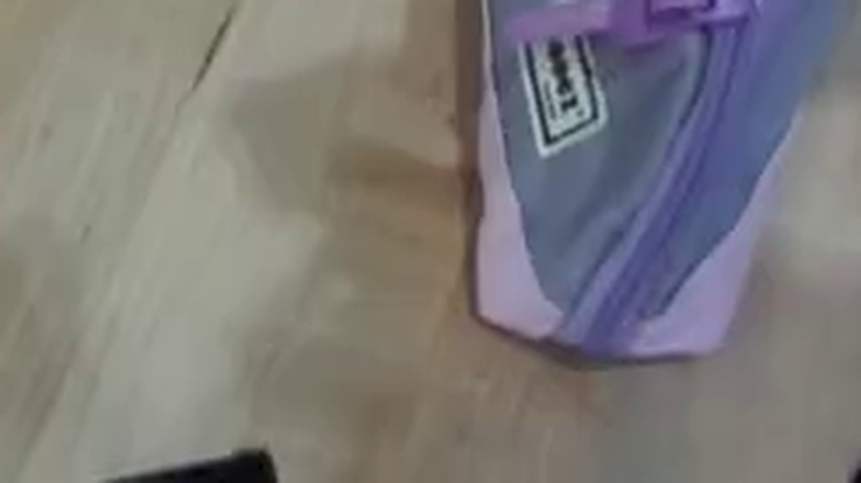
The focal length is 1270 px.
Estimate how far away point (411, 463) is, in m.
0.346
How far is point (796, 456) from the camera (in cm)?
35.7
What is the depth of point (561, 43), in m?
0.327
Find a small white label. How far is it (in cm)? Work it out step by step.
Location: (554, 57)
Edges: (554, 41), (574, 141)
Size in pixels = sqrt((574 - 554)^2 + (141 - 41)^2) = 102 px
Real size ≈ 2.7 cm
Distance = focal length * real size / size in pixels = 1270 * 2.7 / 102 = 33.6 cm
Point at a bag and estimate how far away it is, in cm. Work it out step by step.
Location: (656, 33)
Edges: (484, 24), (817, 64)
Size in pixels = sqrt((817 - 484)^2 + (64 - 24)^2) = 335 px
Real size ≈ 8.6 cm
Distance = focal length * real size / size in pixels = 1270 * 8.6 / 335 = 32.6 cm
